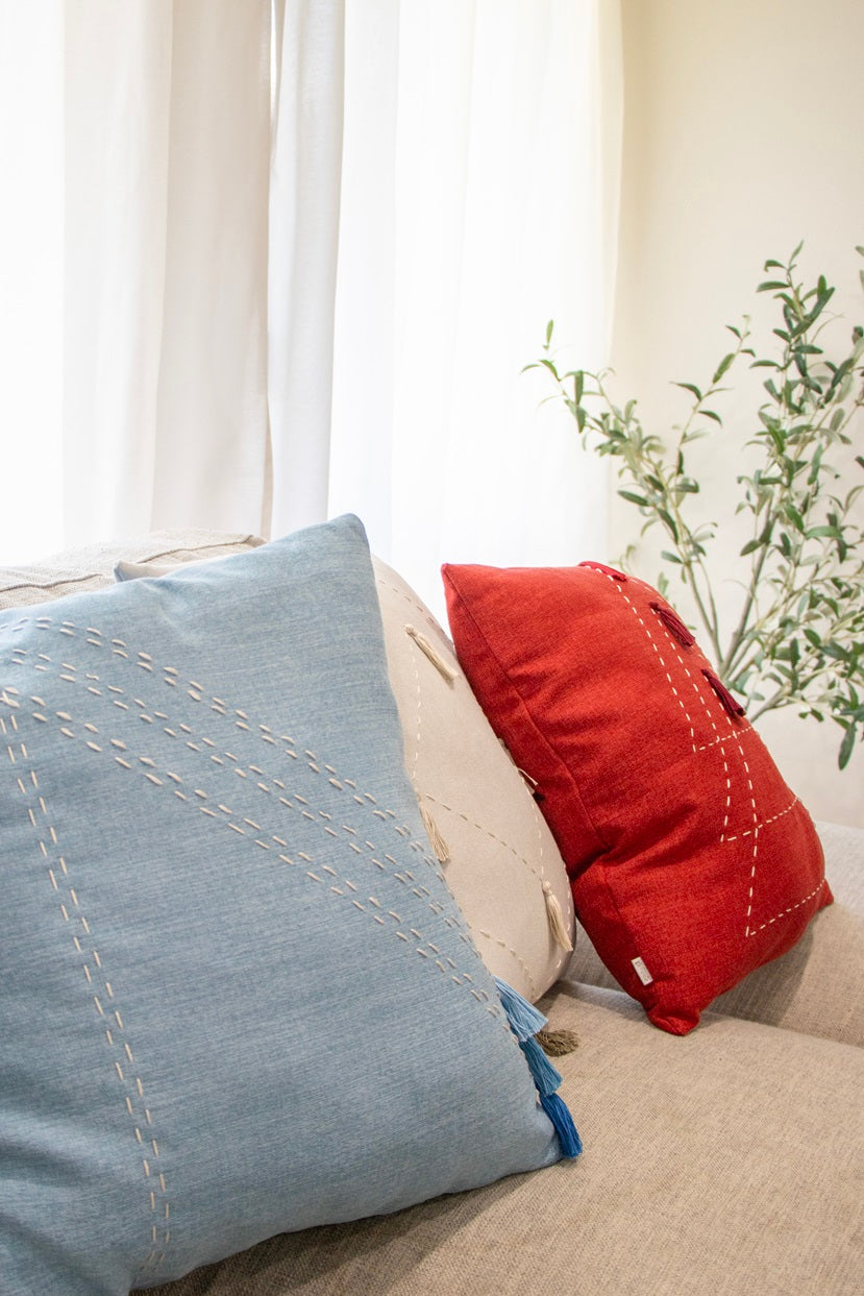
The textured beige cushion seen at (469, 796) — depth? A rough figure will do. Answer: 5 ft or so.
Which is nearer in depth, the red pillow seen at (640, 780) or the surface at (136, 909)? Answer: The surface at (136, 909), I think.
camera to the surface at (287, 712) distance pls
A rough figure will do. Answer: Maybe 4 ft.
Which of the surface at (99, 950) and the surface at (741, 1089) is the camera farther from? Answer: Farther: the surface at (741, 1089)
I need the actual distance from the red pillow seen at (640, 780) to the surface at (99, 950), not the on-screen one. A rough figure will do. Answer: ~2 ft
